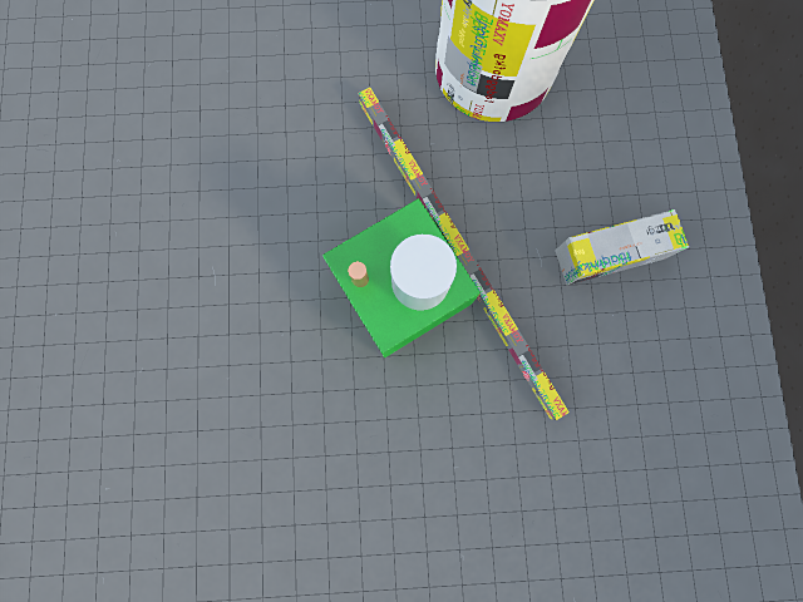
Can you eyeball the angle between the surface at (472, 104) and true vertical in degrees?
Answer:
0 degrees
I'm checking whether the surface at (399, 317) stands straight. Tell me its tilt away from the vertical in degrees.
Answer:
90 degrees
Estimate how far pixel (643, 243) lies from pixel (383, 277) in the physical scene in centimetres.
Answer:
14.2 centimetres
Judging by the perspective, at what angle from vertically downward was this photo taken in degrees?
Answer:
10 degrees
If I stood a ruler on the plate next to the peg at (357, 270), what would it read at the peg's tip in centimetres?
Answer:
2.0 centimetres
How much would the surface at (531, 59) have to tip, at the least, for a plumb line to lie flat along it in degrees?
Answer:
0 degrees
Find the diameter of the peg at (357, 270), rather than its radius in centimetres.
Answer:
0.9 centimetres
